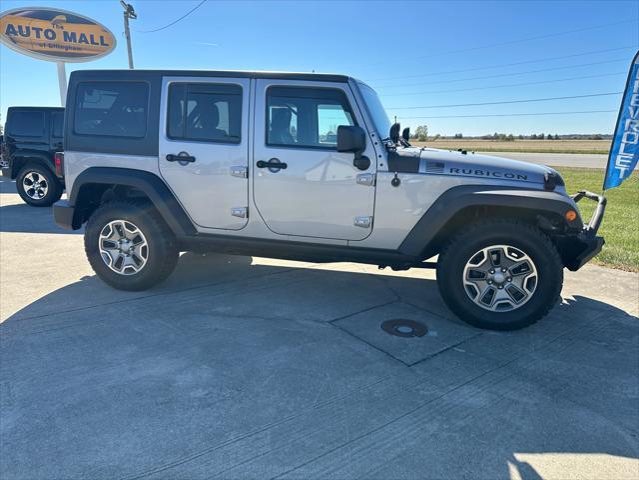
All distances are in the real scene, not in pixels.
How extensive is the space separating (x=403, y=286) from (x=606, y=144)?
77600 millimetres

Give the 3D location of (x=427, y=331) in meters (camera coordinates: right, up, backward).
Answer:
(0.91, -0.77, -3.55)

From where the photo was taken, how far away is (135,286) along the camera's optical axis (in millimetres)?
4273

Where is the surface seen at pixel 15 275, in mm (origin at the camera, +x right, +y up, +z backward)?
(-3436, -401, -4793)

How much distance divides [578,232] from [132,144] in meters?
4.13

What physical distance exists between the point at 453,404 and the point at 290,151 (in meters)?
2.40

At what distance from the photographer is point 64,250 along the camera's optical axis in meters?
5.94

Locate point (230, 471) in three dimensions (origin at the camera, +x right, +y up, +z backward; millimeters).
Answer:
(-425, -1098, -2016)

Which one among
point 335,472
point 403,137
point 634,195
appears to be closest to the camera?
point 335,472

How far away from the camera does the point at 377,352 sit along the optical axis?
3.17 m

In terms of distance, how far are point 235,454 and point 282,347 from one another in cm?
113

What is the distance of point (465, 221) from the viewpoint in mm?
3818

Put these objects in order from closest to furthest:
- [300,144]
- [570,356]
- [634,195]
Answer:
[570,356] < [300,144] < [634,195]

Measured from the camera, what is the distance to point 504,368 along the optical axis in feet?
9.86

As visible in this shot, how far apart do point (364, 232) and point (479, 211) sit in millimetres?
1020

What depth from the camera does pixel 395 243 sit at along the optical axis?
3.80 meters

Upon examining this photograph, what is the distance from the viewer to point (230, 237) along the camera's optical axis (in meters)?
4.13

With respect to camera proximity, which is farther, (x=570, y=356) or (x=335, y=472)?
(x=570, y=356)

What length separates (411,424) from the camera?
2.38 metres

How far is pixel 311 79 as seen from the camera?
3764 mm

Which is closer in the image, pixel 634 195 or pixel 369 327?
pixel 369 327

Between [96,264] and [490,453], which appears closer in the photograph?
[490,453]

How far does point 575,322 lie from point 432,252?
1395 millimetres
